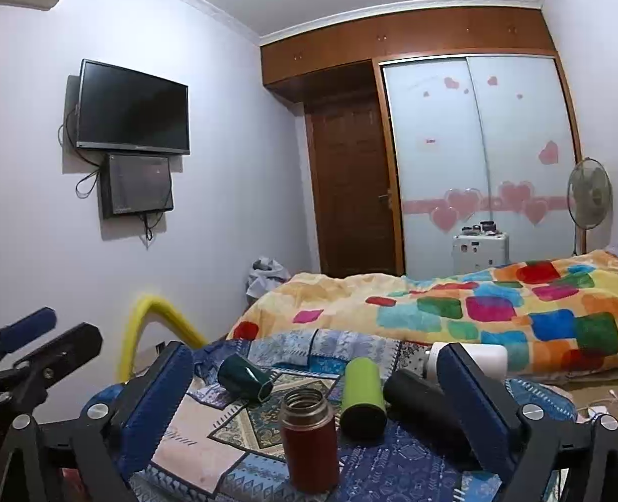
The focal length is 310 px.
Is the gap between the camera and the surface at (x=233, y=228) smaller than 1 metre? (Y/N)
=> N
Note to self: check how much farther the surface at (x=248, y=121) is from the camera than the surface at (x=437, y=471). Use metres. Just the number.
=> 2.01
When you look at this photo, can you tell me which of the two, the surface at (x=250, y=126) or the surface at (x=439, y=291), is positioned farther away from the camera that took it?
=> surface at (x=250, y=126)
